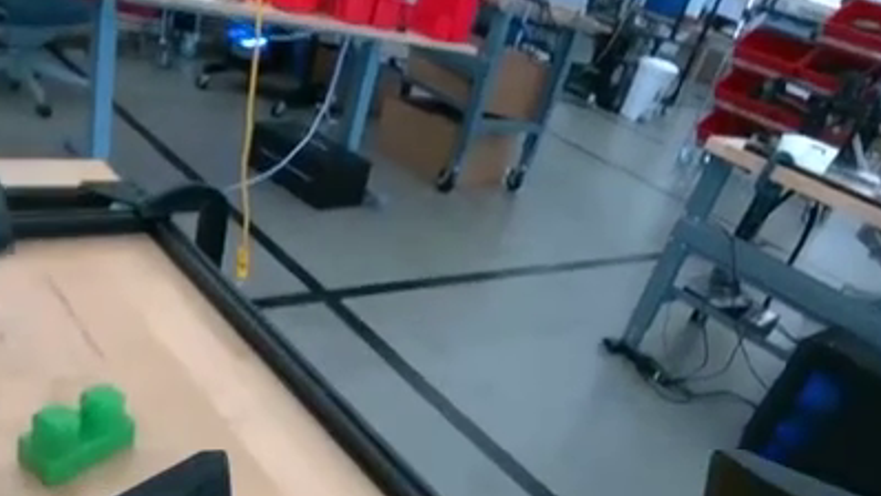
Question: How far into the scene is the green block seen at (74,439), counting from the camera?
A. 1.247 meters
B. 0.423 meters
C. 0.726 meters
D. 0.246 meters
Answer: B

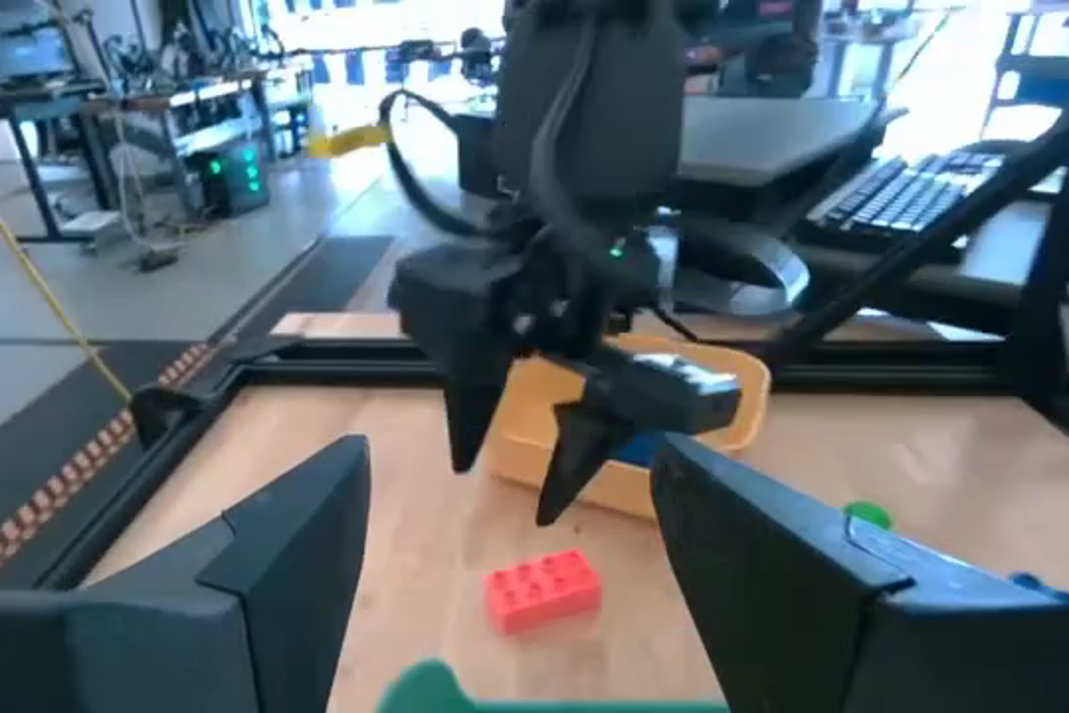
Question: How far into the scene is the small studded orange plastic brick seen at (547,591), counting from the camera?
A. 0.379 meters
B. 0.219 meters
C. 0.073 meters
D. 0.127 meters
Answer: A

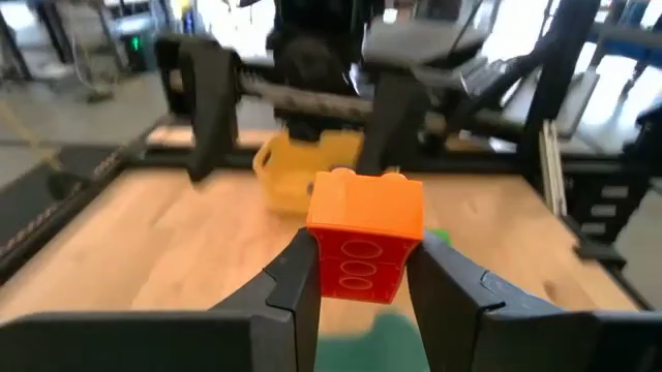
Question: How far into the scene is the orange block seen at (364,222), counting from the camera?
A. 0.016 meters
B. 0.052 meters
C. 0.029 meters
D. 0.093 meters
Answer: D

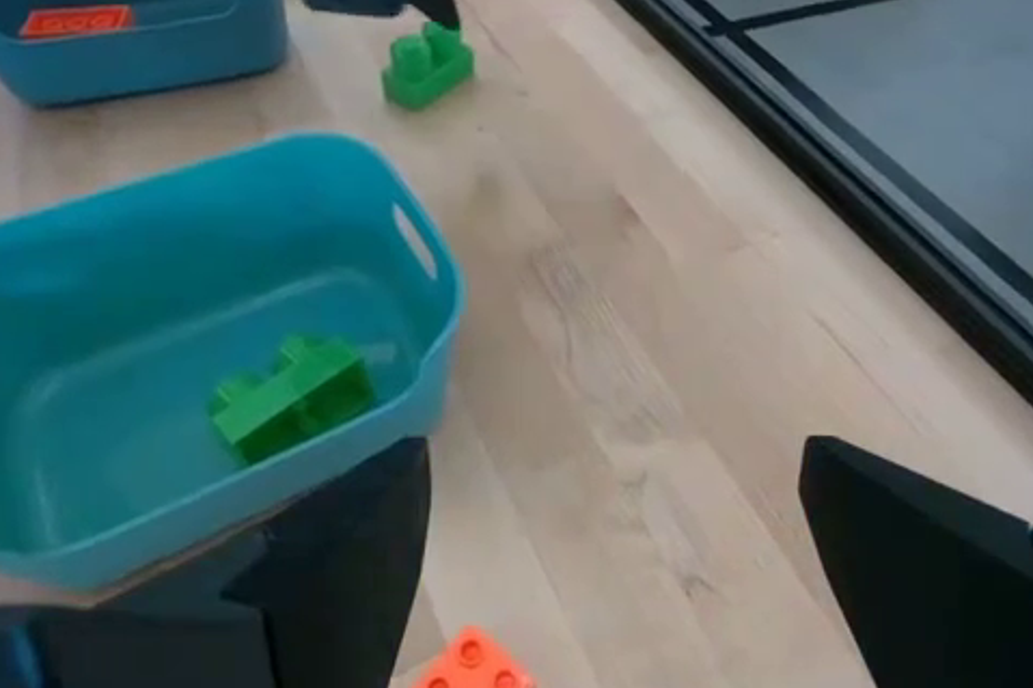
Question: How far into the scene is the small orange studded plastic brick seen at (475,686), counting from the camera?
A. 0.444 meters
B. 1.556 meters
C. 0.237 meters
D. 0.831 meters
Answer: C

